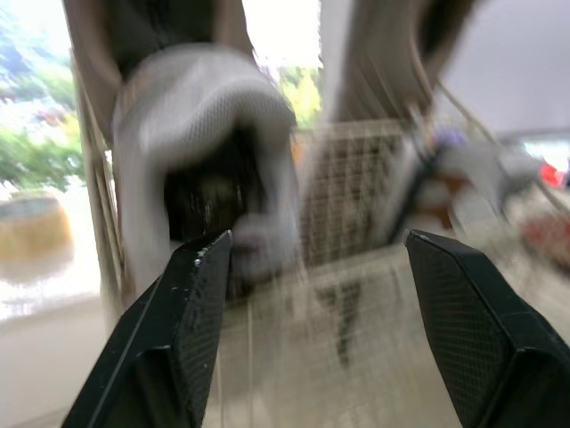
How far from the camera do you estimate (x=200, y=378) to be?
0.072 metres

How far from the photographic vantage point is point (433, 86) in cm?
20.7

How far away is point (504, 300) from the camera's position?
64 mm

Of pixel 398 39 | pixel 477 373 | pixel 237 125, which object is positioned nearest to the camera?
pixel 477 373

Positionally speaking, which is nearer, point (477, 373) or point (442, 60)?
point (477, 373)

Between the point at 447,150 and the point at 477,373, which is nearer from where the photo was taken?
the point at 477,373

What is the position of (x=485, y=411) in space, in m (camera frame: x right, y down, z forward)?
(0.036, 0.036, 0.064)

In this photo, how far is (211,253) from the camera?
0.281 feet

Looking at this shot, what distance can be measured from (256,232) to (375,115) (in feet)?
0.426

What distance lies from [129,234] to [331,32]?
169 millimetres

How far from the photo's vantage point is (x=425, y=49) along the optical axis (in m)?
0.203

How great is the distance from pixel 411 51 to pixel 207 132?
0.150 metres

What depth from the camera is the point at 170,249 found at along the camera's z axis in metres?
0.097

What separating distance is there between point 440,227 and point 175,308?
17.0 centimetres

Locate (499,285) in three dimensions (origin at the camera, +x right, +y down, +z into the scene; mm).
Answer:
(41, 14, 68)

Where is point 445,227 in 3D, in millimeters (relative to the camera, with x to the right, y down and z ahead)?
(89, 7, 197)

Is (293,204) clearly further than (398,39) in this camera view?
No

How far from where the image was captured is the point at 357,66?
0.636 ft

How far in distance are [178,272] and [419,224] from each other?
156 millimetres

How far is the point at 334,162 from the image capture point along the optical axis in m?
0.212

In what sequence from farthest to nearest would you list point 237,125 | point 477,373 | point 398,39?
point 398,39
point 237,125
point 477,373

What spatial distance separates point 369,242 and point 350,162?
50 mm

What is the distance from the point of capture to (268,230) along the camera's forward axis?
0.105 metres
